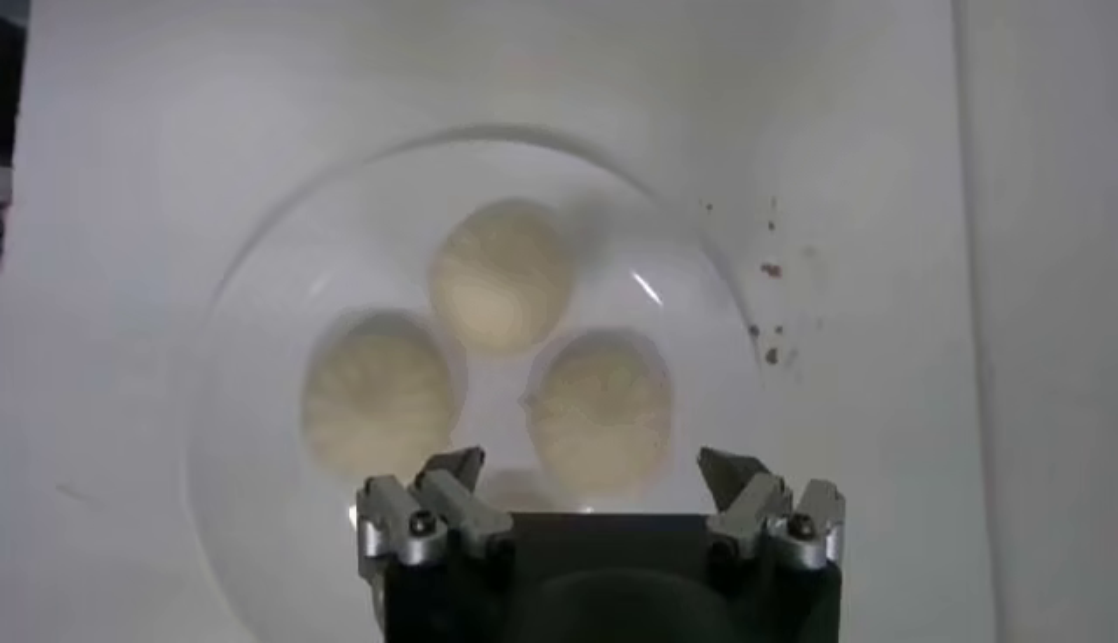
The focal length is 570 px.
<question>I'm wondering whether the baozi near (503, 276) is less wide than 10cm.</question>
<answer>yep</answer>
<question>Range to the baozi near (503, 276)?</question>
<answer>about 13.2in</answer>
